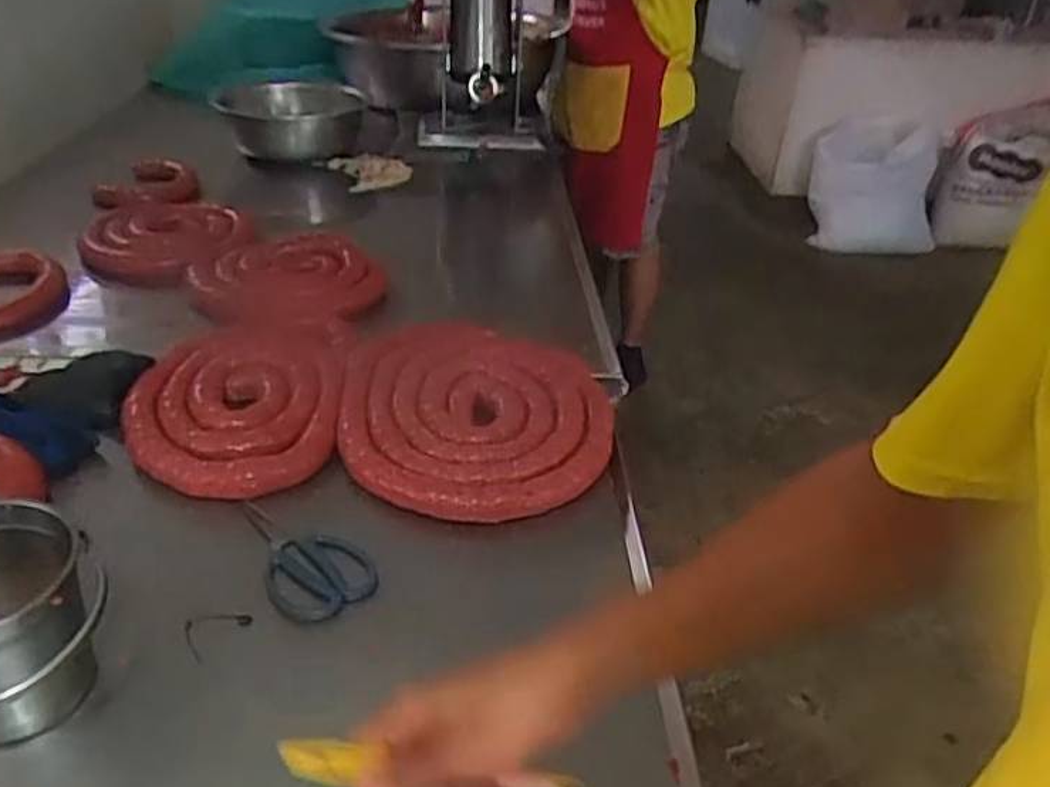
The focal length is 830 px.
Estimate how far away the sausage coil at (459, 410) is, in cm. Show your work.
Opposite edges: (336, 422), (614, 422)
Physical size ~ 31.7 cm
Size in the image = 614 - 336 = 278 px
Distance from the camera = focal length * physical size / size in the image = 830 * 31.7 / 278 = 94.6 cm
